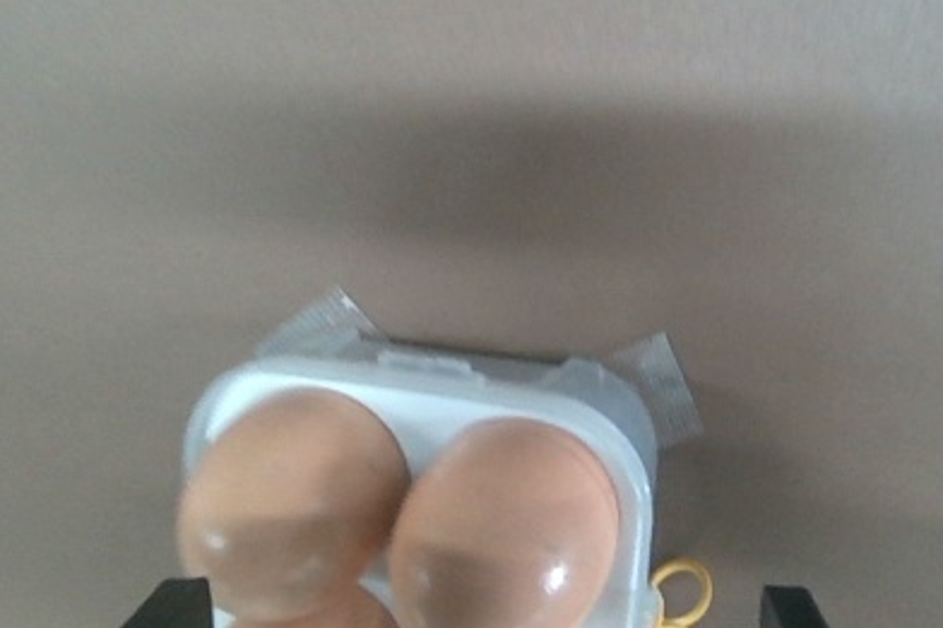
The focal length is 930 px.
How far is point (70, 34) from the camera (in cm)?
22.5
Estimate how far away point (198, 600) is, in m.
0.14
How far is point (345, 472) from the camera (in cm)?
18.4
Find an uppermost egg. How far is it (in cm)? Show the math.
Location: (511, 523)
Edge pixels: (407, 501), (597, 596)
Size in pixels = √((597 - 407)² + (596 - 501)²) = 212 px
True size ≈ 4.0 cm
Distance = focal length · true size / size in pixels = 930 · 4.0 / 212 = 17.5 cm
